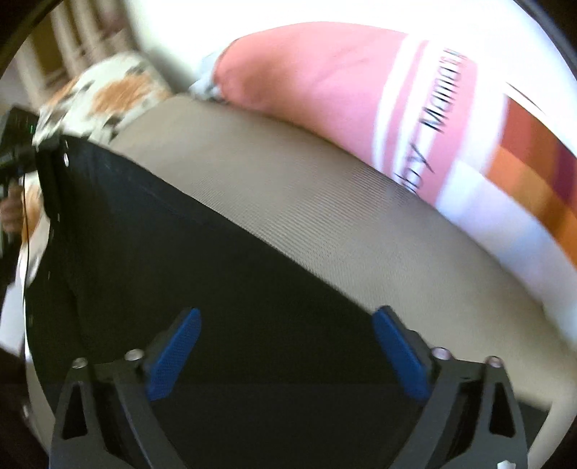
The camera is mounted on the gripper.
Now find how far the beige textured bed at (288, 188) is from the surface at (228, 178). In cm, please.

7.0

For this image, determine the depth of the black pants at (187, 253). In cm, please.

18.2

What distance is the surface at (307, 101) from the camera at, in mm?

186

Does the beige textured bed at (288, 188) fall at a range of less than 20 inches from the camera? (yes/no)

Yes.

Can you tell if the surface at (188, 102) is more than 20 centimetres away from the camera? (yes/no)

Yes.

